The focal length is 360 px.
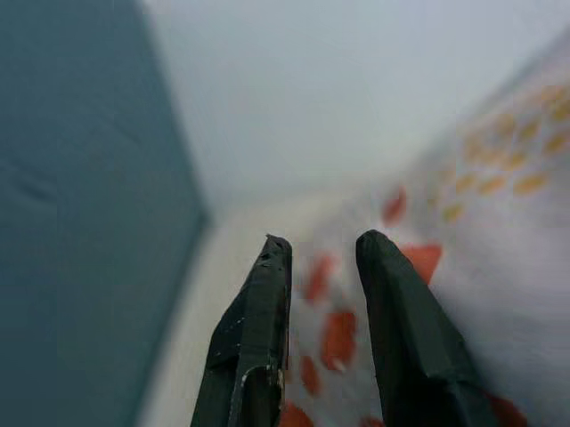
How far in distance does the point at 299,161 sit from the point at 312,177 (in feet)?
0.15

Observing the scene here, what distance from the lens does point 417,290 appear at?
7.6 cm

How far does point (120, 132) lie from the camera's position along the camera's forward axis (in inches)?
20.10

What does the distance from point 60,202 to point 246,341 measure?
14.62 inches

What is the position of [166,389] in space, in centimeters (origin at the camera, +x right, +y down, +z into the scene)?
(-14.1, 20.5, 41.7)

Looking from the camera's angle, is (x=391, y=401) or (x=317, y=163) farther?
(x=317, y=163)

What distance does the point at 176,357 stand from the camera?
452 mm

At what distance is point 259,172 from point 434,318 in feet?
2.42

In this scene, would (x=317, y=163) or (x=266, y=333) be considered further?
(x=317, y=163)

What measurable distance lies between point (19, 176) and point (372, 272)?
1.146 ft

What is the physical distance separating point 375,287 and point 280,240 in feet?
0.10

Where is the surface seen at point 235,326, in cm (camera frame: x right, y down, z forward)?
(-1.0, 2.2, 7.0)

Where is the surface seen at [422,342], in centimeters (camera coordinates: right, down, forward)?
(2.4, 2.4, 6.5)

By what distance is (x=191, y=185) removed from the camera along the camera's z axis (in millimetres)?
787

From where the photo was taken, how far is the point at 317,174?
2.631ft

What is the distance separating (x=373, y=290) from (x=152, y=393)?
420 mm

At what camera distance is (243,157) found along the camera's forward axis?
779mm

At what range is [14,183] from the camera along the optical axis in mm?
311

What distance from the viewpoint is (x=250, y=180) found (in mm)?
801

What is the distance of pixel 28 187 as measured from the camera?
0.33 metres
